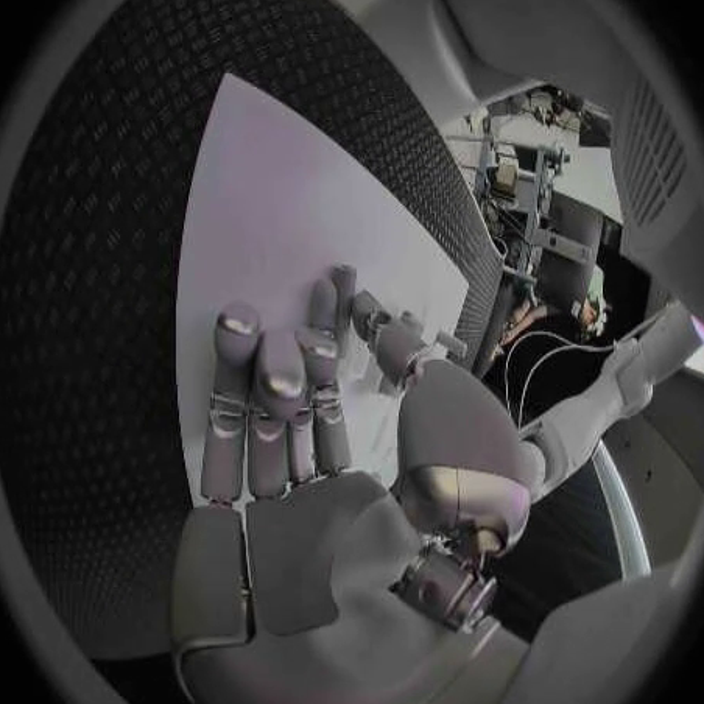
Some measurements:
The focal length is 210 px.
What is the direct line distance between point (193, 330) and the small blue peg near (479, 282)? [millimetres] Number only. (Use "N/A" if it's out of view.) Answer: N/A
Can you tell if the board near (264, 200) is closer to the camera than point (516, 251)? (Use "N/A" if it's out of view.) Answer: Yes.
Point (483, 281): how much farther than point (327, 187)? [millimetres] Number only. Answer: 305
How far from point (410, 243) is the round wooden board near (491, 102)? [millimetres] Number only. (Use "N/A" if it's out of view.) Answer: N/A
